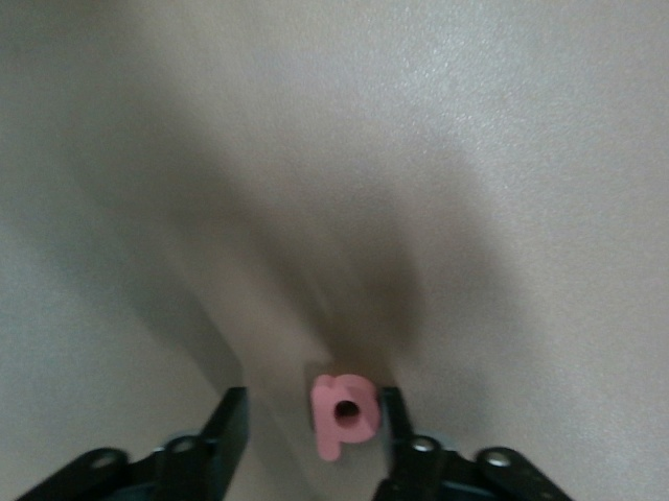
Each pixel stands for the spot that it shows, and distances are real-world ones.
est. distance the spot at pixel (601, 109) to the spot at pixel (406, 246): 7.1 cm
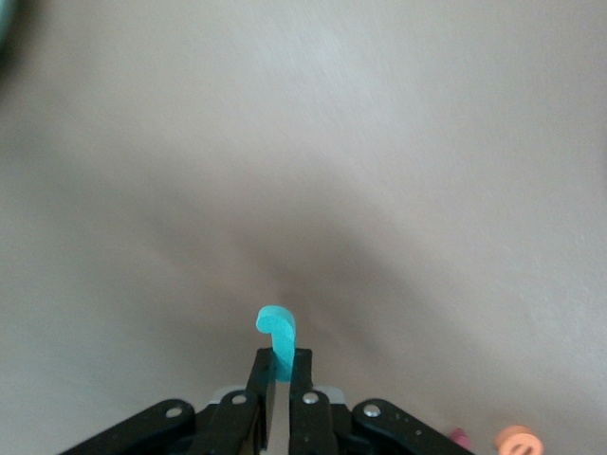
est. distance the spot at pixel (578, 306) to the spot at pixel (524, 208): 7.4 cm
